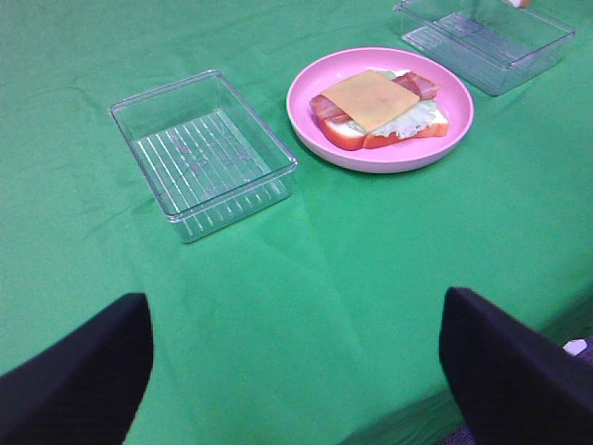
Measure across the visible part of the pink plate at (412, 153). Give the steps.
True span ~ 20.7 cm
Opposite edges: (287, 110), (473, 110)
Apparent span = 473 - 287 = 186 px
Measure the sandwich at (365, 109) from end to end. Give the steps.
True span ~ 14.2 cm
Opposite edges: (315, 119), (434, 97)
Apparent span = sqrt((434 - 315)**2 + (119 - 97)**2) = 121 px
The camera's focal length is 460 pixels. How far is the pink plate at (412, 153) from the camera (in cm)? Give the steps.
Distance = focal length * true span / apparent span = 460 * 20.7 / 186 = 51.2 cm
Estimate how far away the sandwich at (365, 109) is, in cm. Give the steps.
Distance = focal length * true span / apparent span = 460 * 14.2 / 121 = 54.0 cm
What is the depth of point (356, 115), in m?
0.51
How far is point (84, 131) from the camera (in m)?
0.55
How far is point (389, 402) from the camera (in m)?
0.34
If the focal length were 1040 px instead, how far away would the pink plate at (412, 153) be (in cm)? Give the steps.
Distance = focal length * true span / apparent span = 1040 * 20.7 / 186 = 115.7 cm
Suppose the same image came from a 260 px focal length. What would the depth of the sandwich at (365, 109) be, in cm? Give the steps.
Distance = focal length * true span / apparent span = 260 * 14.2 / 121 = 30.5 cm
